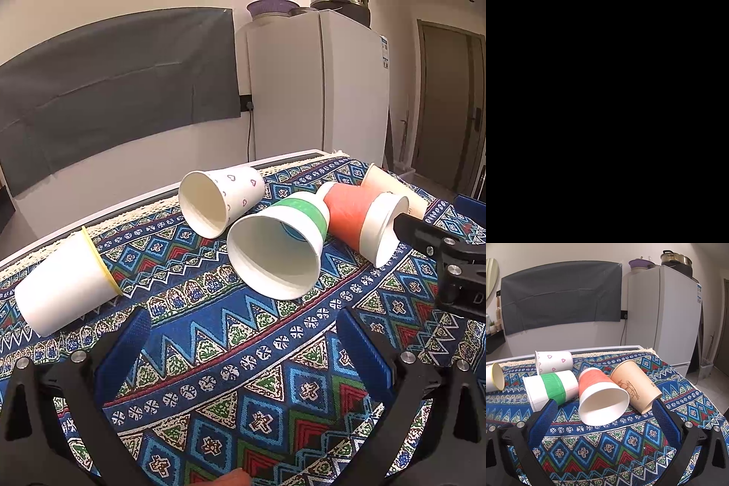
the tan bamboo-printed cup at (x=636, y=386) depth estimate ... 184 mm
camera-to-green-banded cup at (x=552, y=386) distance ... 167 mm
Distance (the green-banded cup at (x=552, y=386), the tan bamboo-printed cup at (x=636, y=386)) ... 134 mm
camera proximity the white fridge at (x=663, y=314) vs the heart-printed cup at (x=554, y=361) ... the heart-printed cup
Euclidean point (x=505, y=338)–the white fridge at (x=663, y=314) ... 1352 mm
